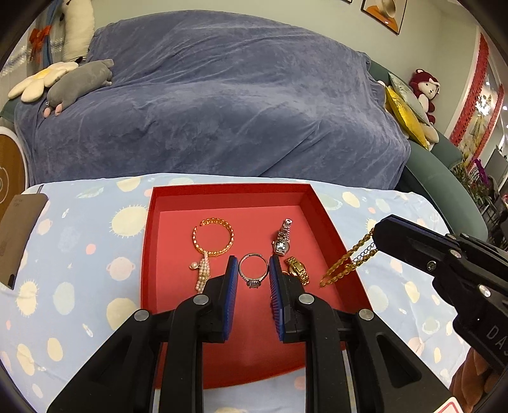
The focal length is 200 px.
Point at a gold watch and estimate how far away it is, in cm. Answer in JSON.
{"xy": [297, 270], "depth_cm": 24.2}
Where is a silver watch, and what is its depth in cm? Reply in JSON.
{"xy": [282, 241], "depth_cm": 27.3}
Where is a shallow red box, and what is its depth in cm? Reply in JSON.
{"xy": [149, 254], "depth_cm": 19.9}
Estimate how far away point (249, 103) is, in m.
0.677
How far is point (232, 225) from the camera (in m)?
0.285
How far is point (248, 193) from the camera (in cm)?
29.2
